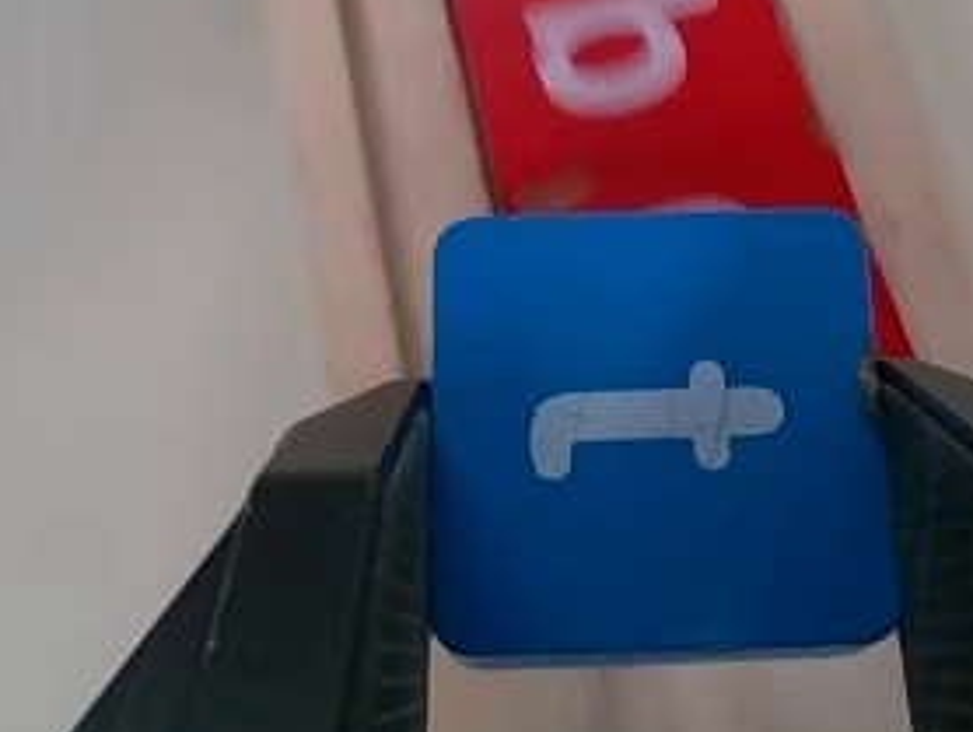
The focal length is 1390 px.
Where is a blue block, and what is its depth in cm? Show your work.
Position in the image: (656, 443)
Edge pixels: (651, 216), (667, 657)
Size in pixels = sqrt((667 - 651)^2 + (657 - 216)^2) = 441 px
True size ≈ 3.2 cm
Depth = focal length * true size / size in pixels = 1390 * 3.2 / 441 = 10.1 cm
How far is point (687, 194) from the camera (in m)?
0.125
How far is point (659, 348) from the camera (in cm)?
9.8
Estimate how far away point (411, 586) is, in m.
0.081
